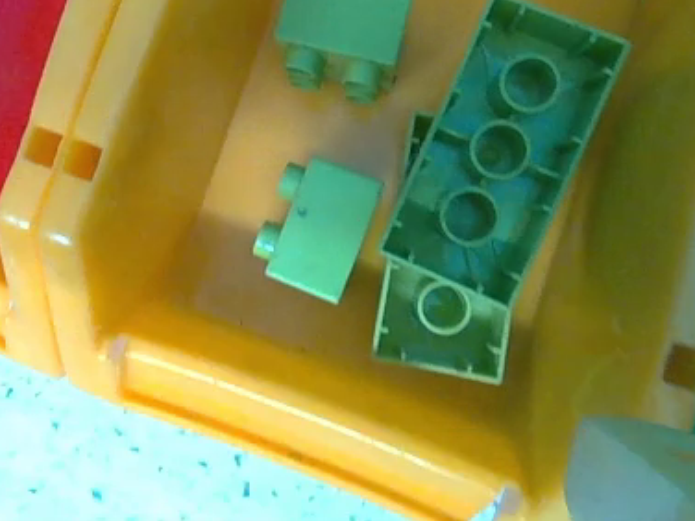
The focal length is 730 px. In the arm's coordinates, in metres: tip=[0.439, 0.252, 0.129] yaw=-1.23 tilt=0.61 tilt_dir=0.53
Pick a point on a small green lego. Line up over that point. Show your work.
Small green lego: at (341, 24)
Going straight down, the gripper lands at: (312, 379)
Offset right in the picture ~ 0.009 m
Offset up in the picture ~ 0.085 m
Picture right, in the arm's axes = (cos(yaw), sin(yaw)) = (cos(-1.23), sin(-1.23)) = (0.334, -0.942)
Picture up, in the arm's axes = (-sin(yaw), cos(yaw)) = (0.942, 0.334)
Move = offset right * picture right + offset up * picture up = 0.009 * (0.334, -0.942) + 0.085 * (0.942, 0.334) = (0.083, 0.020) m
Target = tip + move = (0.439, 0.252) + (0.083, 0.020) = (0.522, 0.272) m
Length of the move = sqrt(0.083**2 + 0.020**2) = 0.085 m
Lined up before the move (within 0.02 m)? 0.085 >= 0.02, so no
